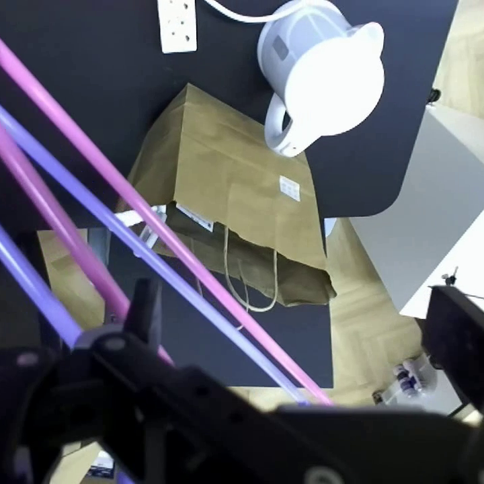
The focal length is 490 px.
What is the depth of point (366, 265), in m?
2.070
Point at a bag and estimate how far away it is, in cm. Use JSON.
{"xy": [234, 190], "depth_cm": 64.7}
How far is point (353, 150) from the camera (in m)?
0.862
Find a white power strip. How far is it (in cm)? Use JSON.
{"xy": [174, 31], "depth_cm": 69.5}
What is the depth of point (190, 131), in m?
0.675
